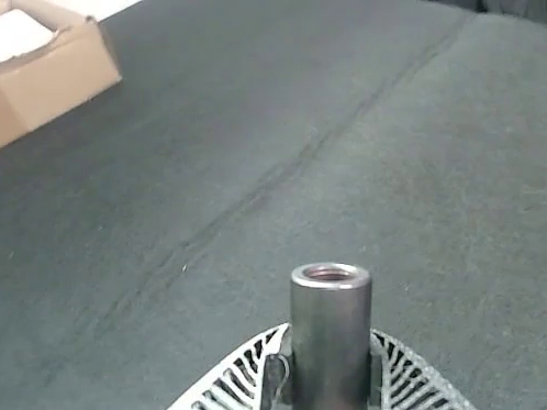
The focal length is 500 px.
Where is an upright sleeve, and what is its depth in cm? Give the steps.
Location: (332, 314)
Endpoints: (291, 343), (369, 347)
Span in pixels = √((369 − 291)² + (347 − 343)²) = 78 px
Actual span ≈ 1.9 cm
Distance = focal length × actual span ÷ span in pixels = 500 × 1.9 ÷ 78 = 12.2 cm
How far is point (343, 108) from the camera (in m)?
0.386
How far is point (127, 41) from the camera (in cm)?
48.4
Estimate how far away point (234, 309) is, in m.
0.278
